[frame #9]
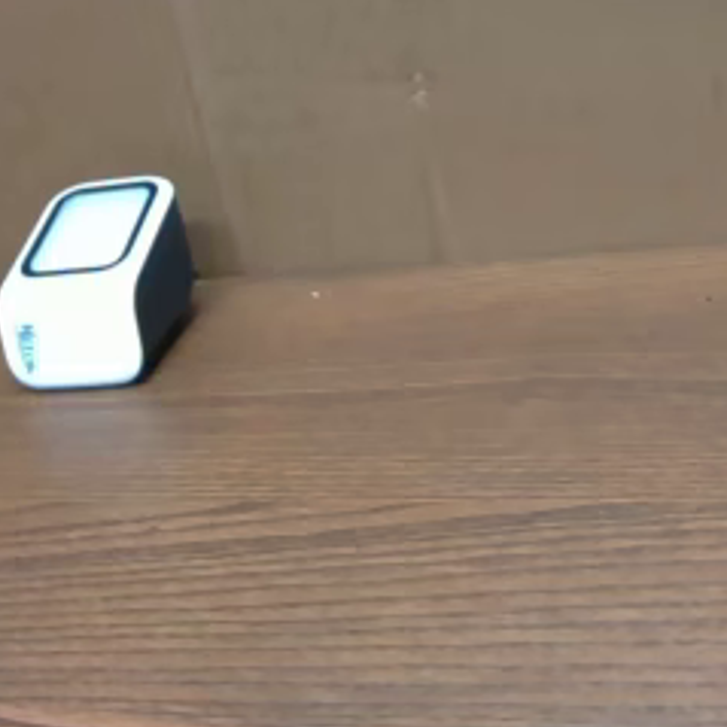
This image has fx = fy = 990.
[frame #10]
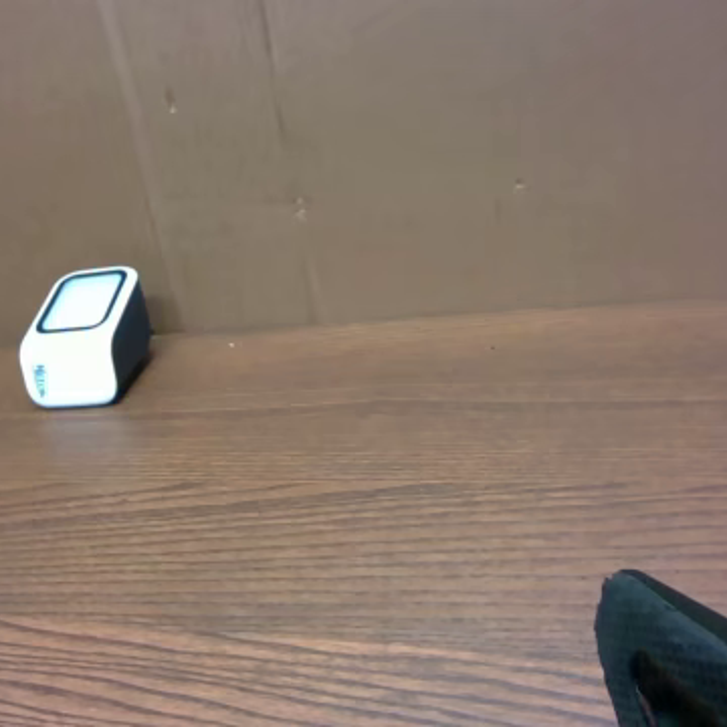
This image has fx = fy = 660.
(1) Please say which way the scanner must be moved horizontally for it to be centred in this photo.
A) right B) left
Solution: A)
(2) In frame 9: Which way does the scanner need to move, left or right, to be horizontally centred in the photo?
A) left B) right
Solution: B)
